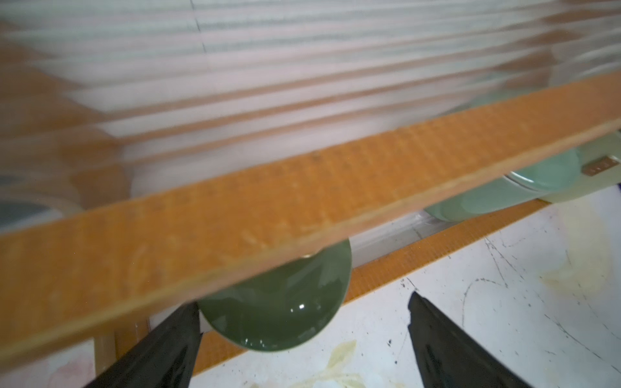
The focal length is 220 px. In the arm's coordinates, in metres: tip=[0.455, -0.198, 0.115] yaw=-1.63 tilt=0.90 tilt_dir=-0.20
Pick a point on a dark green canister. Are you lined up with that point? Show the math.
Dark green canister: pixel (279, 302)
Going straight down, the gripper lands at: (306, 311)
Error right in the image ≈ -0.012 m
Error up in the image ≈ 0.004 m
Image right, in the arm's axes = (cos(yaw), sin(yaw)) = (cos(-1.63), sin(-1.63)) = (-0.059, -0.998)
Image up, in the arm's axes = (-sin(yaw), cos(yaw)) = (0.998, -0.059)
Move = error right × image right + error up × image up = -0.012 × (-0.059, -0.998) + 0.004 × (0.998, -0.059) = (0.005, 0.012) m
New position = tip + move = (0.455, -0.198) + (0.005, 0.012) = (0.460, -0.186) m
Length of the move = √(0.005² + 0.012²) = 0.013 m
Lined up (within 0.02 m)? 0.013 < 0.02, so yes
